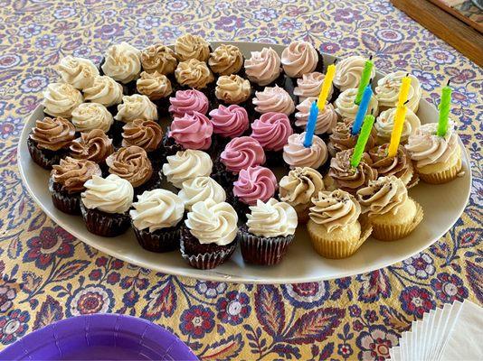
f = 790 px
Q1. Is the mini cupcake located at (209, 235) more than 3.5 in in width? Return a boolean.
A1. False

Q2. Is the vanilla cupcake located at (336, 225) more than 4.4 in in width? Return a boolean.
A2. False

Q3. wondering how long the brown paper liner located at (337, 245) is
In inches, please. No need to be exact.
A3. around 2 in

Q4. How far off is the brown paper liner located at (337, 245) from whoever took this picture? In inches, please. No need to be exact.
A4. Roughly 25 in from the viewpoint.

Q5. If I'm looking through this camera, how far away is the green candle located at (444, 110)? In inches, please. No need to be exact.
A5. About 26 in.

